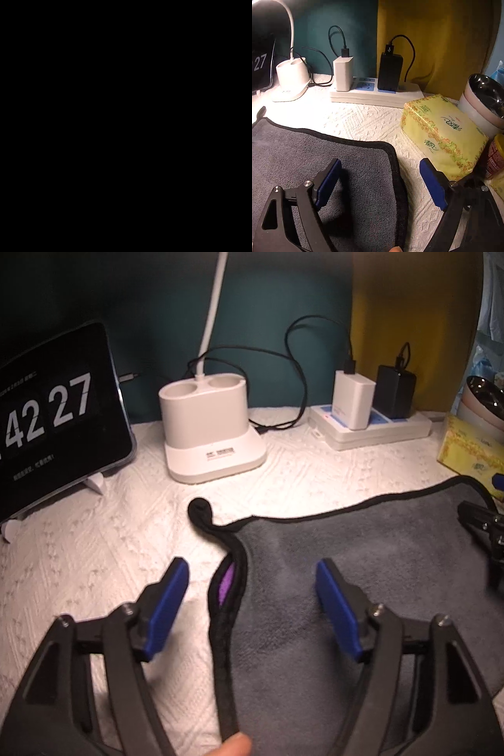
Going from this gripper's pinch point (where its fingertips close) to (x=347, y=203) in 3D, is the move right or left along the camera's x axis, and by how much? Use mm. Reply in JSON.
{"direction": "left", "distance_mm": 35}

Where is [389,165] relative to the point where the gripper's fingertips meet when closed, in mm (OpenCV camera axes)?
(10, 9, 6)

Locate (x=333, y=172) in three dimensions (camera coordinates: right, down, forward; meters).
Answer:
(-0.038, 0.040, 0.092)

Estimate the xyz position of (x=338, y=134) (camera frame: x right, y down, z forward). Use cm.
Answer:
(-5.8, 1.3, 16.9)

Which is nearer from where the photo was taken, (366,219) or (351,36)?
(366,219)

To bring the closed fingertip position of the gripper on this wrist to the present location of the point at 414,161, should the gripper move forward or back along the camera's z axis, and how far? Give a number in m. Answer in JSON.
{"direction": "forward", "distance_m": 0.021}

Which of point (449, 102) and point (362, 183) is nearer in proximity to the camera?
point (362, 183)

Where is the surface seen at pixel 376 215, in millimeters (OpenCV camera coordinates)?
(-2, 88, 94)

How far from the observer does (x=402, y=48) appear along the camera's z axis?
21.2 cm

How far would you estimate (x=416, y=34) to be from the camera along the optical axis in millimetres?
180

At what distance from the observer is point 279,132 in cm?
15.0

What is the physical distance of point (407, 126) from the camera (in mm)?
171

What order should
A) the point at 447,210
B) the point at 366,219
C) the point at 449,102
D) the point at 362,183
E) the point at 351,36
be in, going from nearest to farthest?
the point at 447,210 < the point at 366,219 < the point at 362,183 < the point at 449,102 < the point at 351,36

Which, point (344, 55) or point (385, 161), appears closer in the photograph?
point (385, 161)

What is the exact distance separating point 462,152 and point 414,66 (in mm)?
207

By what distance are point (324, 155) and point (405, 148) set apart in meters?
0.11

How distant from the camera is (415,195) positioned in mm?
118

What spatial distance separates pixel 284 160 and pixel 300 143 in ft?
0.12

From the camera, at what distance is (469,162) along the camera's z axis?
9.8cm

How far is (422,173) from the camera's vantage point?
105mm

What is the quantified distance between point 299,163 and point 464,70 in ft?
1.10

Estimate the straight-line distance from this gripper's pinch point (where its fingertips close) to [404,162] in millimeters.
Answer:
37

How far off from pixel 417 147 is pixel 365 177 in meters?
0.09

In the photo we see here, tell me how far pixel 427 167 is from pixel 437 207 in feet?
0.23

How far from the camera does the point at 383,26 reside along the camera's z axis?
0.19m

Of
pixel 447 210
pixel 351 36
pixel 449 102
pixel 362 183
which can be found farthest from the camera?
pixel 351 36

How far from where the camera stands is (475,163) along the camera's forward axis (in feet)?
0.32
